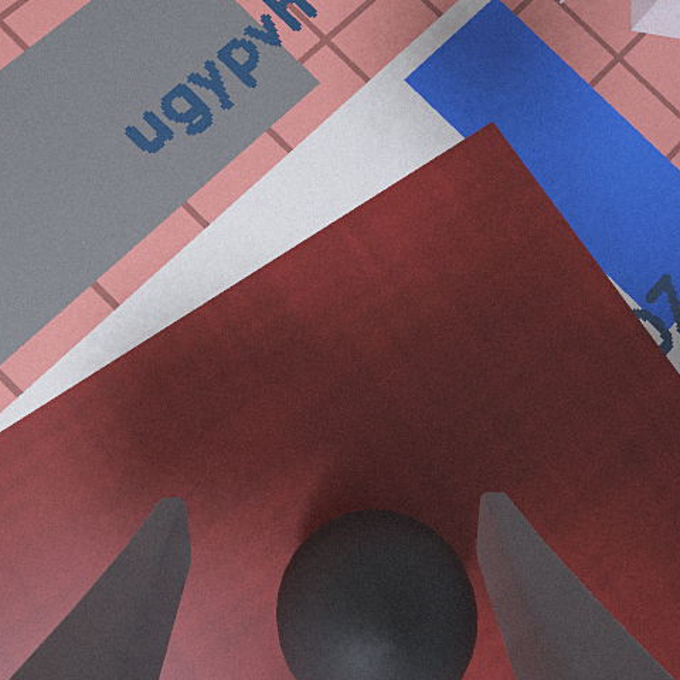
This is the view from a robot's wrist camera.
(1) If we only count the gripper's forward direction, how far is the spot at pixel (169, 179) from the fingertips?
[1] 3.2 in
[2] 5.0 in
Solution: 1
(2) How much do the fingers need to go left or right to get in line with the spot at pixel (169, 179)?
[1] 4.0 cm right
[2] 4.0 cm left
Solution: 2
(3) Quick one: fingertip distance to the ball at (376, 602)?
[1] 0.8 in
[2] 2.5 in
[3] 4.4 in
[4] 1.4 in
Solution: 1
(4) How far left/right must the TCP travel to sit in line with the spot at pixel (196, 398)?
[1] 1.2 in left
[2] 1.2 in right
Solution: 1
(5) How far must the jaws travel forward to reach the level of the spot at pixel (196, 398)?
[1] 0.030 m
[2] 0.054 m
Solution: 2
